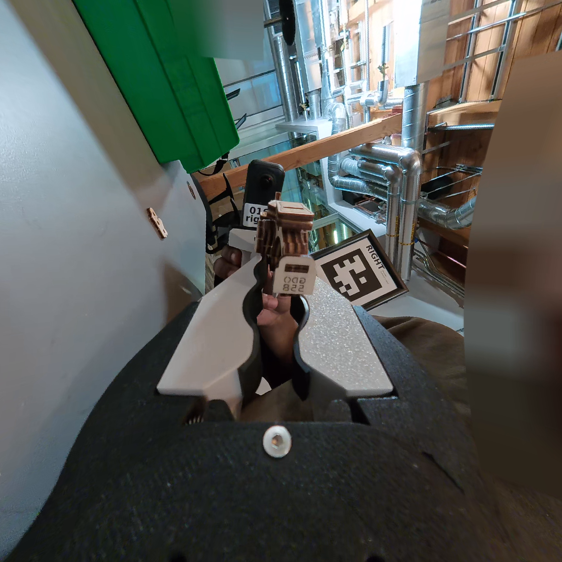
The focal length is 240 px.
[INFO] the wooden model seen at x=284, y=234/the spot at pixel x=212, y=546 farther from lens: the wooden model seen at x=284, y=234
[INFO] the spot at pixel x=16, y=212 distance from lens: 83mm
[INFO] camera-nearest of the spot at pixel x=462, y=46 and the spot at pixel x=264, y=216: the spot at pixel x=264, y=216
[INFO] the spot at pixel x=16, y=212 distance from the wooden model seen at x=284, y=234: 98mm
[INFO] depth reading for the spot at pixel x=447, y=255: 3073mm
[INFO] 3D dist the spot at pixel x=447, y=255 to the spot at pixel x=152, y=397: 3750mm
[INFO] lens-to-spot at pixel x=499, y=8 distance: 1996mm
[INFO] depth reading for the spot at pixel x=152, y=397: 62mm
